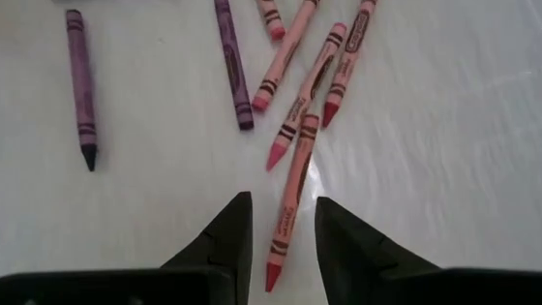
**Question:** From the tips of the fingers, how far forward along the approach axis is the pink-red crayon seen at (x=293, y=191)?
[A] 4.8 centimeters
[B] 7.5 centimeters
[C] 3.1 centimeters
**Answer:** [A]

